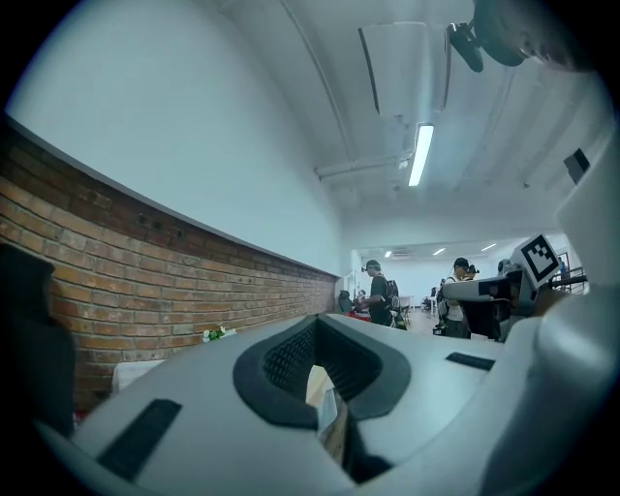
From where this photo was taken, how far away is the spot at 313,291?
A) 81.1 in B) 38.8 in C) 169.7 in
A

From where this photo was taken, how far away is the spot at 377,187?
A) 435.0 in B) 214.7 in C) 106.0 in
C

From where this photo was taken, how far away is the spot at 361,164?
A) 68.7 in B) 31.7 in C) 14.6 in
A

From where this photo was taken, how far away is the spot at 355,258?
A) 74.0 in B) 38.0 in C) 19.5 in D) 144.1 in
D

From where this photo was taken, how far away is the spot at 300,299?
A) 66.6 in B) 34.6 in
A

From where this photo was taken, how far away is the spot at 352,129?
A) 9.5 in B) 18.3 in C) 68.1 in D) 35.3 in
C

